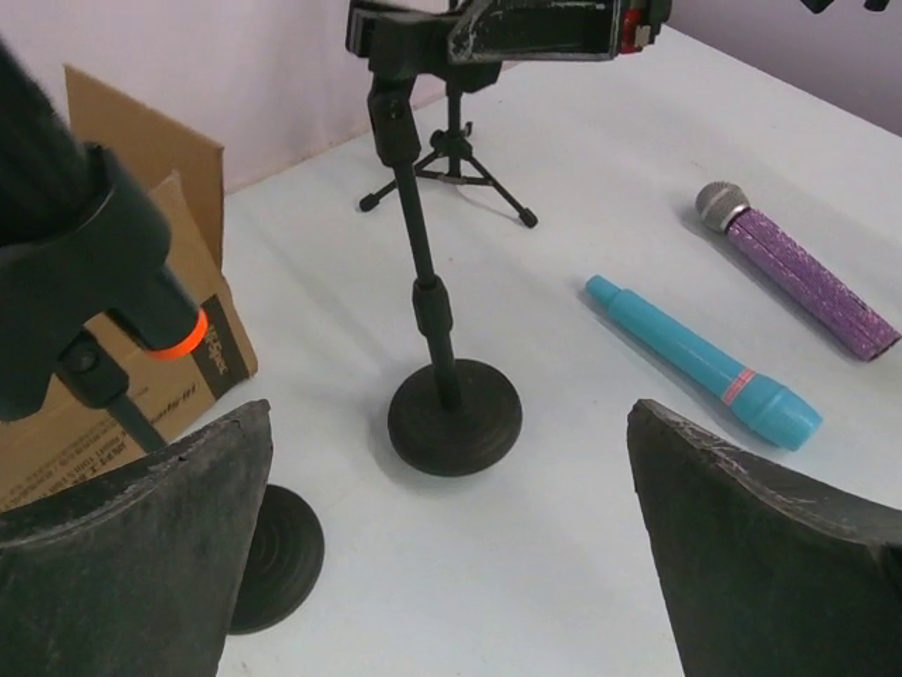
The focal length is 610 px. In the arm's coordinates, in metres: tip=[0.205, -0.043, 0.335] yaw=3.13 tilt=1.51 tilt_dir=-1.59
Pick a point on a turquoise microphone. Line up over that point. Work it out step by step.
Turquoise microphone: at (775, 412)
Where the gripper would land: (465, 657)
Error right in the image ~ 0.252 m
Error up in the image ~ 0.167 m
Image right, in the arm's axes = (cos(yaw), sin(yaw)) = (cos(3.13), sin(3.13)) = (-1.000, 0.012)
Image up, in the arm's axes = (-sin(yaw), cos(yaw)) = (-0.012, -1.000)
Move = error right * image right + error up * image up = 0.252 * (-1.000, 0.012) + 0.167 * (-0.012, -1.000) = (-0.254, -0.164) m
Target = tip + move = (0.205, -0.043) + (-0.254, -0.164) = (-0.049, -0.207) m
Length of the move = sqrt((-0.254)**2 + (-0.164)**2) = 0.302 m
Lined up before moving (within 0.02 m)? 0.302 >= 0.02, so no
